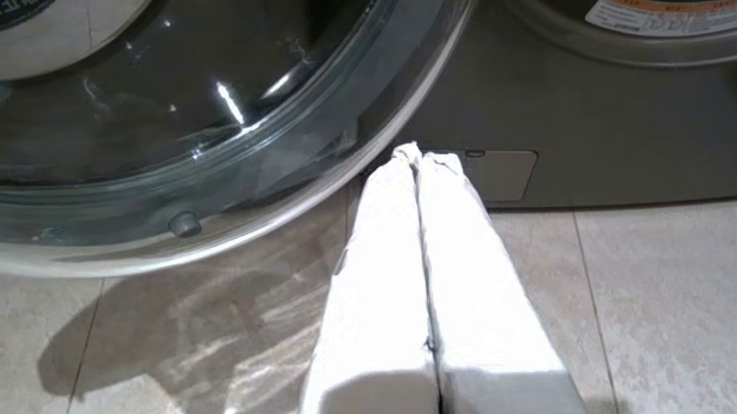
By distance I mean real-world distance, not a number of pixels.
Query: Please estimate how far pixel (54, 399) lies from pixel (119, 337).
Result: 105 millimetres
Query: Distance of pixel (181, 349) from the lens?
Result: 756 millimetres
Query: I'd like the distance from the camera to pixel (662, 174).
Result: 803 millimetres
